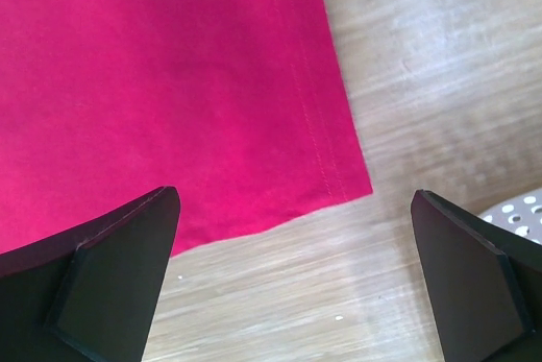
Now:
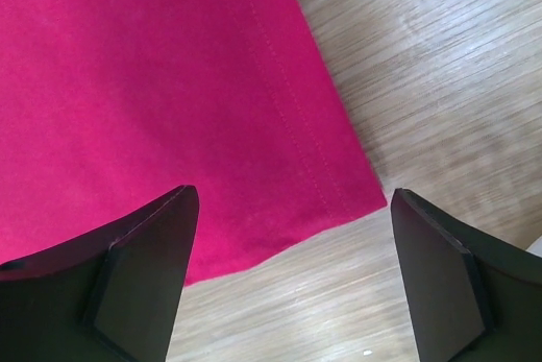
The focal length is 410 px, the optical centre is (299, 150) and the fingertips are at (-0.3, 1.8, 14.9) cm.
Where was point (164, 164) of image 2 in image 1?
[209, 142]
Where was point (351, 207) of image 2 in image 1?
[347, 191]
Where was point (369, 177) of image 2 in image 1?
[363, 170]
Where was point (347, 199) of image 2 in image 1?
[345, 185]
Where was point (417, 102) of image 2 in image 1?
[403, 120]
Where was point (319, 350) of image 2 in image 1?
[300, 311]
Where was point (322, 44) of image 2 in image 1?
[343, 69]
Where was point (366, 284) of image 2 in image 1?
[346, 258]
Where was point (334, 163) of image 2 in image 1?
[339, 156]
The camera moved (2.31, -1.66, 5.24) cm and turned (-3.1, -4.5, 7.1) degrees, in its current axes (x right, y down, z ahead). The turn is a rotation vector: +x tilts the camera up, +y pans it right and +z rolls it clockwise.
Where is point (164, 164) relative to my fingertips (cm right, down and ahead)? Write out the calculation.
In image 1: (209, 142)
Lens distortion: small
With the camera's turn undone = (209, 142) rotated by (3.1, 4.5, -7.1) degrees = (240, 129)
Shift in x = 240 - 164 = 76 px
Pixels from centre = 240 - 299 = -59 px
Depth = (focal length · move right - pixels from centre · move ahead) / shift = (410 · 2.31 - (-59) · 5.24) / 76 = (947.1 - (-309.16)) / 76 = 1256.26 / 76 = 16.5 cm
Right of the camera = (x - centre x) · depth / focal length = (164 - 299) · 16.5 / 410 = -5.4 cm
Down from the camera = (y - centre y) · depth / focal length = (164 - 150) · 16.5 / 410 = 0.6 cm
Offset = (right, down, depth) - fingertips = (-5.4, 0.6, 16.5) - (-0.3, 1.8, 14.9) = (-5.1, -1.2, 1.6) cm
Would the fingertips close on that exact spot? no
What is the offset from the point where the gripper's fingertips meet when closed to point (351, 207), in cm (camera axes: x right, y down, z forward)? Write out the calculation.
In image 1: (347, 191)
Lens distortion: small
With the camera's turn undone = (347, 191) rotated by (3.1, 4.5, -7.1) degrees = (383, 161)
Shift in y = 161 - 207 = -46 px
Pixels from centre = 161 - 150 = 11 px
Depth = (focal length · move down - pixels from centre · move ahead) / shift = (410 · (-1.66) - 11 · 5.24) / (-46) = (-680.6 - 57.64) / (-46) = -738.24 / (-46) = 16.0 cm
Right of the camera = (x - centre x) · depth / focal length = (351 - 299) · 16.0 / 410 = 2.0 cm
Down from the camera = (y - centre y) · depth / focal length = (207 - 150) · 16.0 / 410 = 2.2 cm
Offset = (right, down, depth) - fingertips = (2.0, 2.2, 16.0) - (-0.3, 1.8, 14.9) = (2.3, 0.4, 1.1) cm
Would the fingertips close on that exact spot? maybe
